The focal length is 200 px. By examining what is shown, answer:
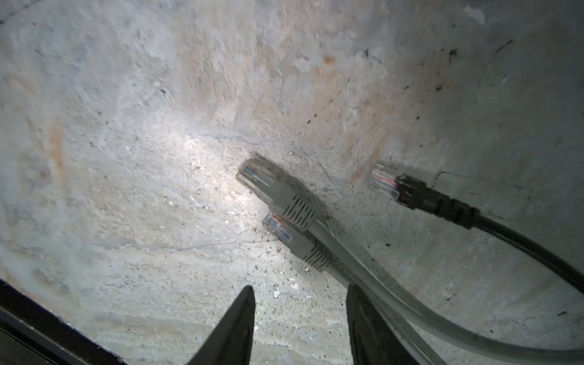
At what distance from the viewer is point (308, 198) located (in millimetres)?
114

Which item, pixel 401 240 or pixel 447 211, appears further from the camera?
pixel 401 240

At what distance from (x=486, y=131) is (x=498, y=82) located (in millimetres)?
22

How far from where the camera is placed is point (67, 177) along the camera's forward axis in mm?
111

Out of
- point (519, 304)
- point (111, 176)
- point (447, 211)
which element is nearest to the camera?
point (447, 211)

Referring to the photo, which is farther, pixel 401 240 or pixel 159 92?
pixel 401 240

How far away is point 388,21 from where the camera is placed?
0.302ft

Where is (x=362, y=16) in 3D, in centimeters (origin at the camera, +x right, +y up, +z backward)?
(2.7, 6.8, -9.2)

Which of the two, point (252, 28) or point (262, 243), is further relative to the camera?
point (262, 243)

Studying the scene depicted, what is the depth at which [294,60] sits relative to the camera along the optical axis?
3.78 inches

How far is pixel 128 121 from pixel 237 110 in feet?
0.18

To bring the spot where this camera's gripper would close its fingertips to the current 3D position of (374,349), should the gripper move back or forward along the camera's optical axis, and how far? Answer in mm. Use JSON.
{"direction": "back", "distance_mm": 28}

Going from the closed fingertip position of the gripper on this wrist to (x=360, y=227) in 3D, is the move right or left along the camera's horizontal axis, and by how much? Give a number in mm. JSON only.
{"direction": "right", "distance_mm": 35}

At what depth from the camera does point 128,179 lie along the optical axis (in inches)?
4.38

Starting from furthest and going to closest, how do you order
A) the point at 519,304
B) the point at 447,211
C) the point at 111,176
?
the point at 519,304 → the point at 111,176 → the point at 447,211

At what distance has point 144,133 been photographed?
0.10 m

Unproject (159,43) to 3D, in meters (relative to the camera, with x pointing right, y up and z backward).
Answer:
(-0.065, 0.059, -0.094)

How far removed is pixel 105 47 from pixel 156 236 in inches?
3.62

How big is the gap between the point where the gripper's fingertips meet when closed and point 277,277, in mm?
36

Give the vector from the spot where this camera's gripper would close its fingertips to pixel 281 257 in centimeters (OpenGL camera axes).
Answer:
(-1.0, 0.7, -2.9)

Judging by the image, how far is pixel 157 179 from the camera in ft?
0.36

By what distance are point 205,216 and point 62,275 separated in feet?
0.33

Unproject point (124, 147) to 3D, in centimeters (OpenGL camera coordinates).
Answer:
(-9.2, 1.5, -10.7)

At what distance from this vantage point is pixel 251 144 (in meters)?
0.11

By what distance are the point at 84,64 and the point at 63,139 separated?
0.04 meters

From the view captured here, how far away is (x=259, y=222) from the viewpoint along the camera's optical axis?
0.12 metres
